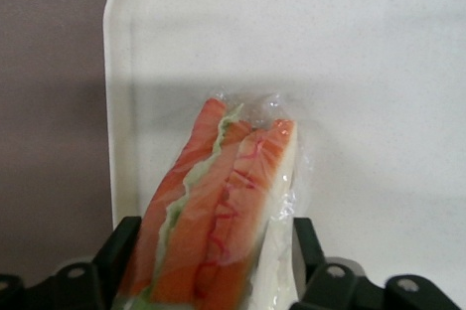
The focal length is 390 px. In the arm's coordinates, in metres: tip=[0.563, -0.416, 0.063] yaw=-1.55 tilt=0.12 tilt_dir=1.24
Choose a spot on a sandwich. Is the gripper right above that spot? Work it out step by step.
Sandwich: pixel (221, 214)
Spot straight below the gripper: (219, 232)
Offset right in the image ≈ 0.004 m
Offset up in the image ≈ 0.018 m
Image right, in the arm's axes = (cos(yaw), sin(yaw)) = (cos(-1.55), sin(-1.55)) = (0.021, -1.000)
Image up, in the arm's axes = (-sin(yaw), cos(yaw)) = (1.000, 0.021)
Move = offset right · image right + offset up · image up = 0.004 · (0.021, -1.000) + 0.018 · (1.000, 0.021) = (0.018, -0.004) m
Goal = tip + move = (0.563, -0.416) + (0.018, -0.004) = (0.581, -0.420) m
Length of the move = √(0.018² + (-0.004)²) = 0.018 m
Lined up (within 0.02 m)? 0.018 < 0.02, so yes
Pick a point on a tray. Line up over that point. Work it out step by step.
Tray: pixel (404, 65)
Spot straight below the gripper: (219, 232)
Offset right in the image ≈ 0.089 m
Offset up in the image ≈ 0.070 m
Image right, in the arm's axes = (cos(yaw), sin(yaw)) = (cos(-1.55), sin(-1.55)) = (0.021, -1.000)
Image up, in the arm's axes = (-sin(yaw), cos(yaw)) = (1.000, 0.021)
Move = offset right · image right + offset up · image up = 0.089 · (0.021, -1.000) + 0.070 · (1.000, 0.021) = (0.072, -0.088) m
Goal = tip + move = (0.563, -0.416) + (0.072, -0.088) = (0.635, -0.504) m
Length of the move = √(0.072² + (-0.088)²) = 0.114 m
Lined up already (within 0.02 m)? 0.114 ≥ 0.02, so no
